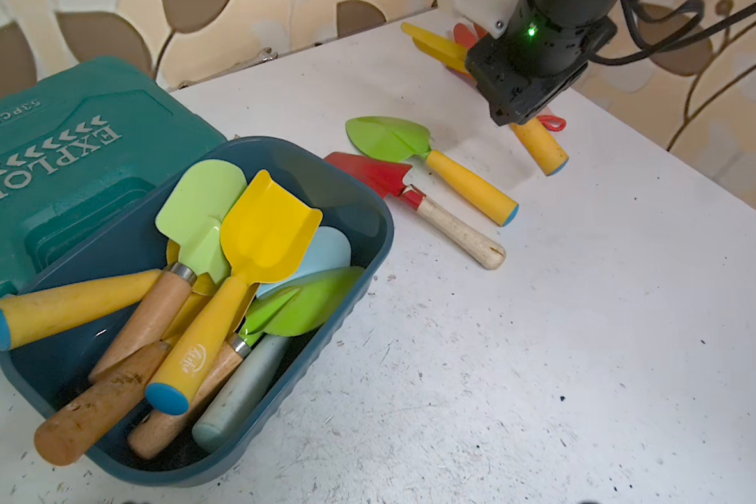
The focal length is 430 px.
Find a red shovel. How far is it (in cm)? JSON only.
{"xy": [382, 175], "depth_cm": 41.7}
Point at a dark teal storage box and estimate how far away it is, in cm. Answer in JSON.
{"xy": [45, 367], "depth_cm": 26.3}
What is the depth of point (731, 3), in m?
0.490
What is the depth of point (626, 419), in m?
0.331
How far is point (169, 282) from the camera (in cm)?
28.9
